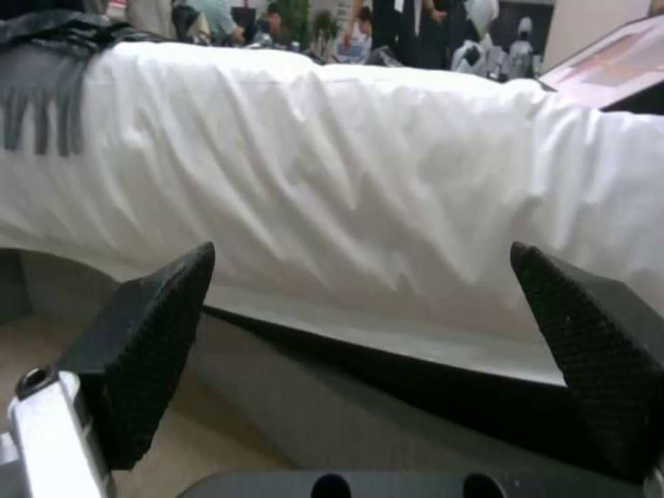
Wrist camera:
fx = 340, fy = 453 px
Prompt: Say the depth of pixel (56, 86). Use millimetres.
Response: Around 589 millimetres

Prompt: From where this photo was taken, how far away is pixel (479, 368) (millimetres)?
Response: Around 420 millimetres

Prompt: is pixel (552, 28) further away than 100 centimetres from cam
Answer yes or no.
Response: Yes

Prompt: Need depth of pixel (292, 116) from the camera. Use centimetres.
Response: Around 46.6 centimetres

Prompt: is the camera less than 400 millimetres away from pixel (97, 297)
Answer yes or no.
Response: No

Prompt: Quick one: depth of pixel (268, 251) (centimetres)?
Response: Around 49.9 centimetres

